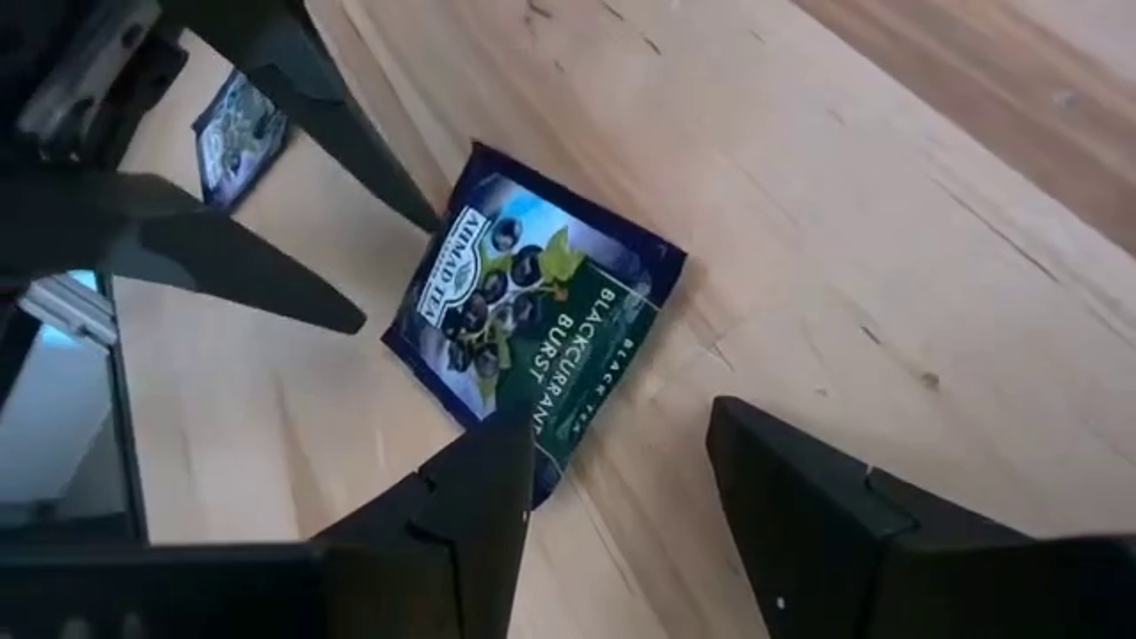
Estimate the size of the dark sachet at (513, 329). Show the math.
Real size ≈ 6.0 cm
Opposite edges: (463, 425), (583, 198)
Apparent size = √((583 - 463)² + (425 - 198)²) = 257 px
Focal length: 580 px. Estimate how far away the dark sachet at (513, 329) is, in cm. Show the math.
Distance from the camera = focal length · real size / apparent size = 580 · 6.0 / 257 = 13.5 cm
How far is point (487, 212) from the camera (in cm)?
14.1
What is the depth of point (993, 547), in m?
0.04
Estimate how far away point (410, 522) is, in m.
0.06
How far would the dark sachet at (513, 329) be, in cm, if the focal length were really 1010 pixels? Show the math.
Distance from the camera = focal length · real size / apparent size = 1010 · 6.0 / 257 = 23.6 cm
